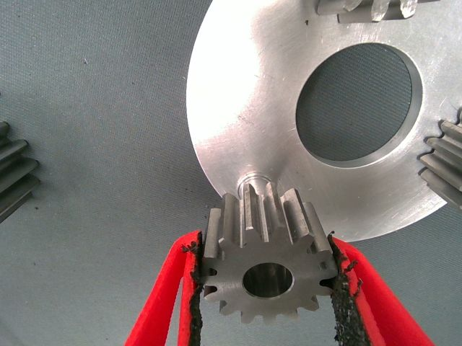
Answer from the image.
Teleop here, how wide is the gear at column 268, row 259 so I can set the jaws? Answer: 36 mm
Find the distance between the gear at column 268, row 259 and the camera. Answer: 81 mm
